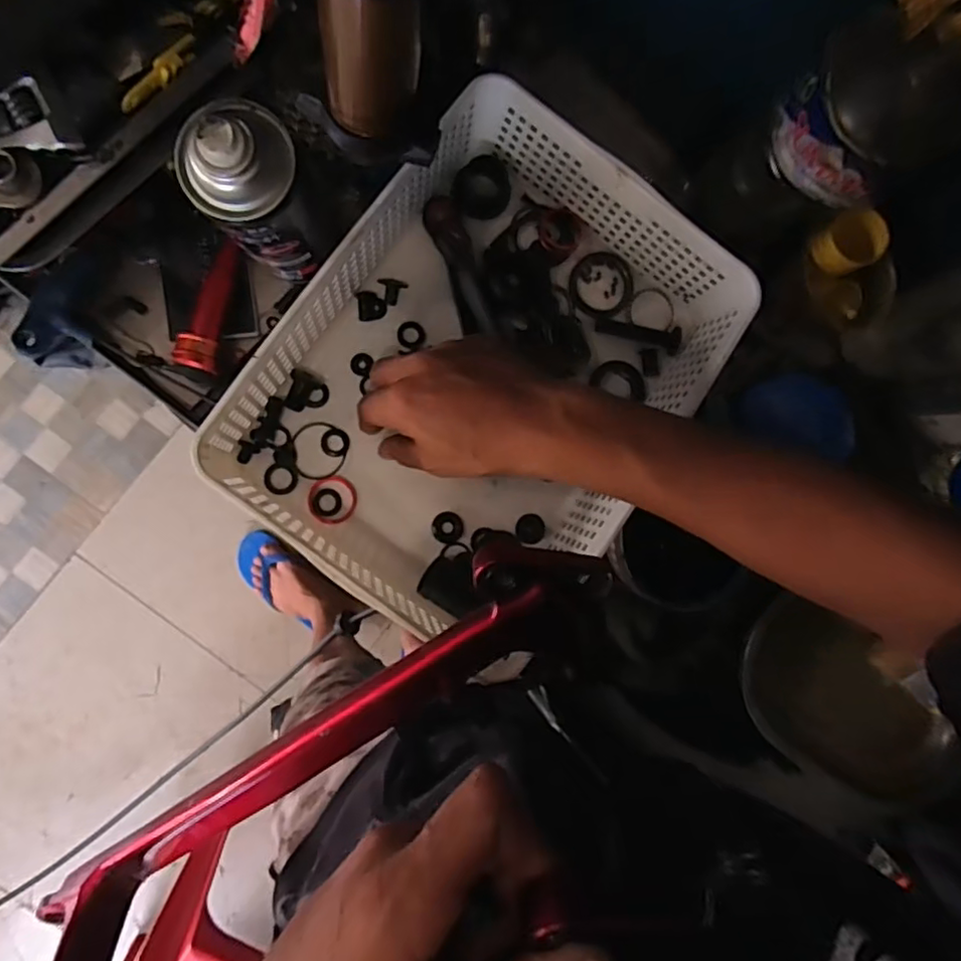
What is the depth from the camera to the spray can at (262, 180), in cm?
37.6
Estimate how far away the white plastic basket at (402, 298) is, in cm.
43.4
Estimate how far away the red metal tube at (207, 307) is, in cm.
45.3
